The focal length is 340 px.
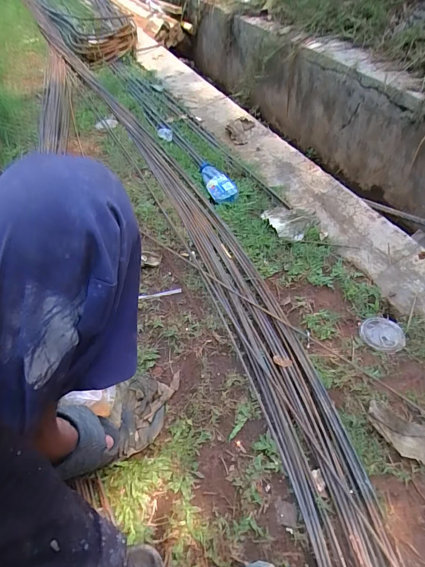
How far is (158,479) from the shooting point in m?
0.602

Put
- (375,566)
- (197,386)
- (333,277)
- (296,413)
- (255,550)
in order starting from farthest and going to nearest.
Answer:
(333,277) > (197,386) > (296,413) > (255,550) > (375,566)

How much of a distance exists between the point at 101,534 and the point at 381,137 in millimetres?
1732

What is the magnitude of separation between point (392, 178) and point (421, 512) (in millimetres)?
1410

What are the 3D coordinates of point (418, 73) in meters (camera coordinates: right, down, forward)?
(0.826, -0.842, 1.355)

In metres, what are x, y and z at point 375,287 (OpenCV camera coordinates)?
(0.397, 0.009, 0.825)

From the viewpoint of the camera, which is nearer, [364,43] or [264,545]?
[264,545]

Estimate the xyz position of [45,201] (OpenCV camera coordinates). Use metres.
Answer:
(-0.128, -0.063, 0.259)

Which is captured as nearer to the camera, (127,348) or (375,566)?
(127,348)

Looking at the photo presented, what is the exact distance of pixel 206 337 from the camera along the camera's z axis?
30.22 inches

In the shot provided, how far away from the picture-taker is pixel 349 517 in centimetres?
52.3

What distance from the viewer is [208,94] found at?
5.271 feet

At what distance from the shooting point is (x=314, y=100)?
212.7 centimetres

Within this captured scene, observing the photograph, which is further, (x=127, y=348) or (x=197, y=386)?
(x=197, y=386)

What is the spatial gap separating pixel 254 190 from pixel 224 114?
0.563 metres

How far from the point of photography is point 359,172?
1.728 m

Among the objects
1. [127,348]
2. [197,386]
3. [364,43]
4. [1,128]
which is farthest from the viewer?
[364,43]

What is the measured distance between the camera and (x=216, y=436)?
0.641 metres

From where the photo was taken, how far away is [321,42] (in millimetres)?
1775

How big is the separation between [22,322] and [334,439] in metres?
0.554

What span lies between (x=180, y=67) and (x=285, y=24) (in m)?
0.807

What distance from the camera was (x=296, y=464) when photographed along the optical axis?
59.3 cm

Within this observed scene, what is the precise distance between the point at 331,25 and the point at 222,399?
1.914 metres
